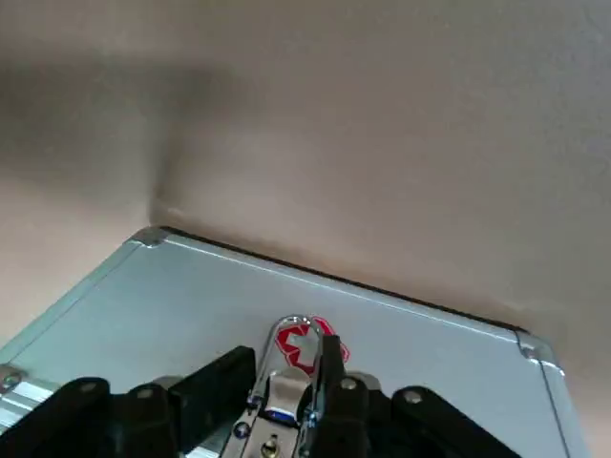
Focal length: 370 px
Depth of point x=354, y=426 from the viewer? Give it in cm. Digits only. 8.3
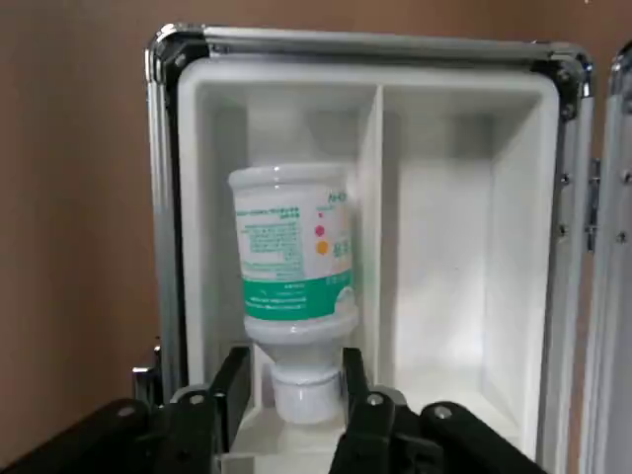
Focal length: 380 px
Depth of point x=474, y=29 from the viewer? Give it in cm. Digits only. 25.0
